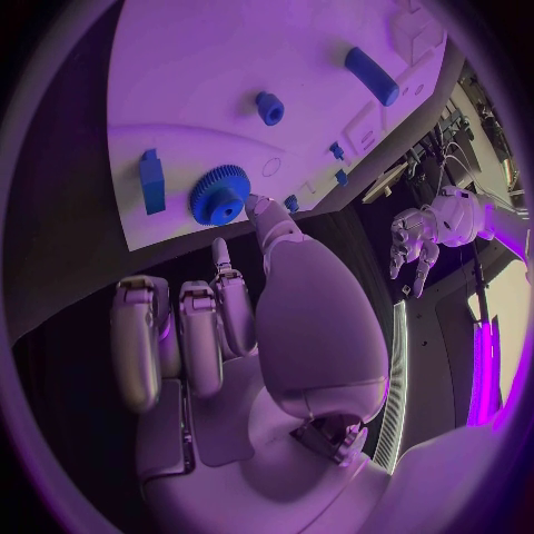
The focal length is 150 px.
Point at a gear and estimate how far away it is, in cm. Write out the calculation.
Pixel: (219, 195)
Endpoints: (193, 214), (247, 178)
Size in the image = sqrt((247 - 193)**2 + (214 - 178)**2) = 65 px
True size ~ 5.5 cm
Depth = focal length * true size / size in the image = 150 * 5.5 / 65 = 12.7 cm
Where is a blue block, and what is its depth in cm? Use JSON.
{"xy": [151, 181], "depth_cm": 5.9}
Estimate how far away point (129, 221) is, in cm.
9.3
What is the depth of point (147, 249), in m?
0.139
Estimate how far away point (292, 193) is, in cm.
23.0
